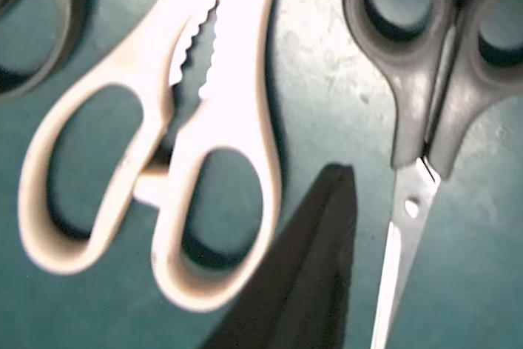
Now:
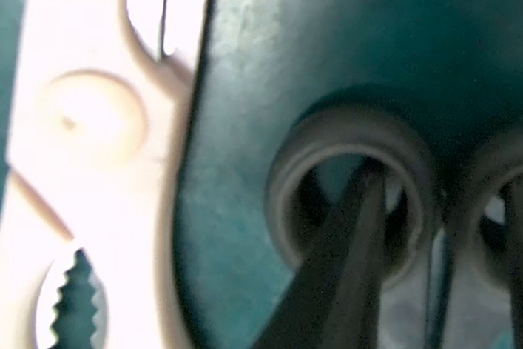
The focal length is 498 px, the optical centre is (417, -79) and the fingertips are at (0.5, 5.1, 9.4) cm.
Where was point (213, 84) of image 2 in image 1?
out of view
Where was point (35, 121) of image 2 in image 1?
out of view
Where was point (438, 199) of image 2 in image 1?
[451, 1]
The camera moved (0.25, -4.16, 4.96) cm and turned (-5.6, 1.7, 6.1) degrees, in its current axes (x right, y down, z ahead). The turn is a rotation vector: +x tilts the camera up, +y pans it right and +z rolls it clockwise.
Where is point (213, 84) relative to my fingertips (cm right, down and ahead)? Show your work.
In image 1: out of view, so can't triangulate
Depth ≈ 9.1 cm
Right of the camera ≈ -3.7 cm
Down from the camera ≈ 2.8 cm
From the fingertips = (right, down, depth) − fingertips = (-3.7, 2.8, 9.1) − (0.5, 5.1, 9.4) = (-4.2, -2.3, -0.3) cm
Would closing now pinch that exact spot? no
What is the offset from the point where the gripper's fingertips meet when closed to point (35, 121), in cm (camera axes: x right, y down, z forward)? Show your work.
In image 1: out of view, so can't triangulate
Depth ≈ 8.4 cm
Right of the camera ≈ -6.5 cm
Down from the camera ≈ 3.1 cm
From the fingertips = (right, down, depth) − fingertips = (-6.5, 3.1, 8.4) − (0.5, 5.1, 9.4) = (-7.0, -2.0, -1.0) cm
Would closing now pinch that exact spot? no
